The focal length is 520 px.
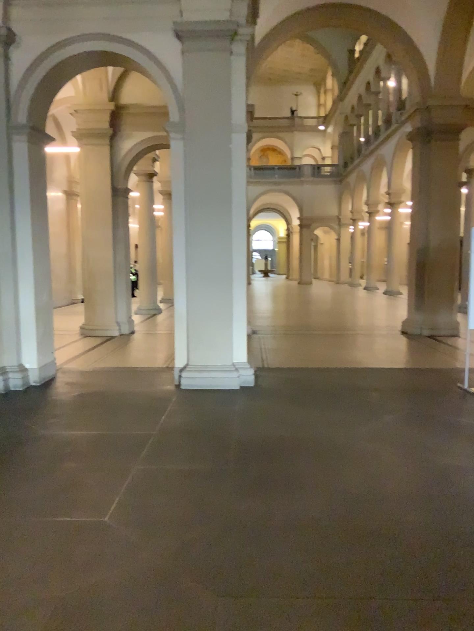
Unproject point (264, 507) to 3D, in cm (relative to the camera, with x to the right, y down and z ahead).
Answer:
(17, 124, 323)

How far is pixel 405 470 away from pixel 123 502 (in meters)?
2.00

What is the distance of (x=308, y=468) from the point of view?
12.6 feet

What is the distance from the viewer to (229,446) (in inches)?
170

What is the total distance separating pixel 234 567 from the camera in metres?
2.62

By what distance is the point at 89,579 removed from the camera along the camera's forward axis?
2521mm

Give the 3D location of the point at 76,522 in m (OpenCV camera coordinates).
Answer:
(-0.94, 1.26, 3.06)

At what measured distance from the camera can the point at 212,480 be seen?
364 centimetres

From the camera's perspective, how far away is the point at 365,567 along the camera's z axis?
2.62 metres

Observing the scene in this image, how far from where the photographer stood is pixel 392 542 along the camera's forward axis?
2.84 m

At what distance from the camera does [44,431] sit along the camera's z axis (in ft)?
15.3

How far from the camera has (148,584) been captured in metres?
2.48

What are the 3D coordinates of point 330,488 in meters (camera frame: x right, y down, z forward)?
(0.64, 1.21, 3.51)

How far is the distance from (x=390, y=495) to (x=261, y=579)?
1.24 metres
